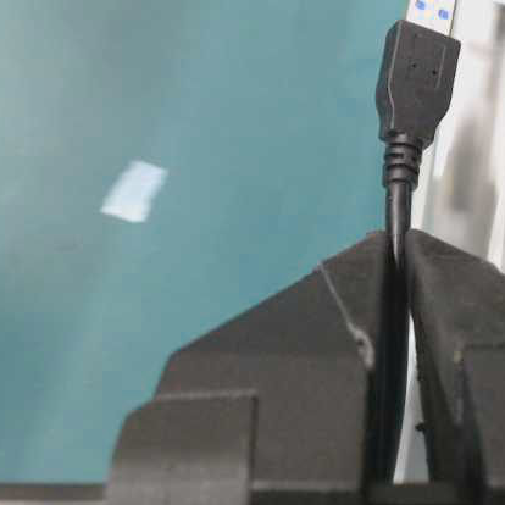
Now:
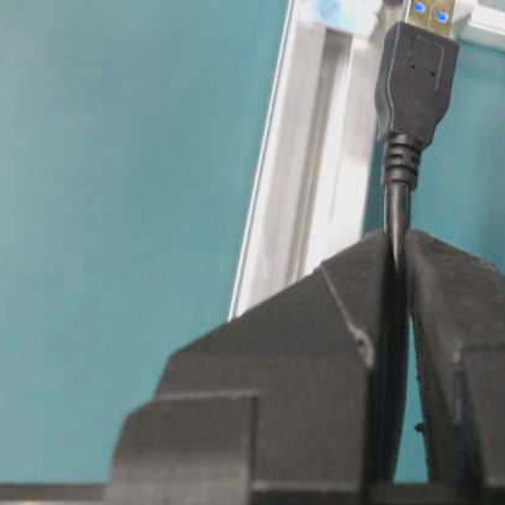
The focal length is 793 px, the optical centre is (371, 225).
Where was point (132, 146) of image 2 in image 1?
[306, 124]
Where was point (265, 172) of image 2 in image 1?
[443, 145]
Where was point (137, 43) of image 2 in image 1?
[306, 25]
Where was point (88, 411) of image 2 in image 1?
hidden
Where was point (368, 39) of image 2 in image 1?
out of view
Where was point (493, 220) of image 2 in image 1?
out of view
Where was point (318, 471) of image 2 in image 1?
on the gripper
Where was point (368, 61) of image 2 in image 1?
out of view
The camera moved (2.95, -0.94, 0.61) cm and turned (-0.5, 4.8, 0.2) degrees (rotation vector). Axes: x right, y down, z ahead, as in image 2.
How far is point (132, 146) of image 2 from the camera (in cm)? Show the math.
In image 1: (306, 124)
Lens distortion: small
Corrected for the turn = (306, 124) rotated by (0.5, -4.8, -0.2) degrees = (238, 116)
Disparity in x = 238 - 132 = 106 px
Pixels from centre = 238 - 371 = -133 px
Depth = (focal length * move right - pixels from centre * move ahead) / disparity = (793 * 2.95 - (-133) * 0.61) / 106 = (2339.35 - (-81.13)) / 106 = 2420.48 / 106 = 22.8 cm
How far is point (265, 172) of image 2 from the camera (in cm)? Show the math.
In image 1: (443, 145)
Lens distortion: small
Corrected for the turn = (443, 145) rotated by (0.5, -4.8, -0.2) degrees = (376, 138)
Disparity in x = 376 - 265 = 111 px
Pixels from centre = 376 - 371 = 5 px
Depth = (focal length * move right - pixels from centre * move ahead) / disparity = (793 * 2.95 - 5 * 0.61) / 111 = (2339.35 - 3.05) / 111 = 2336.3 / 111 = 21.0 cm
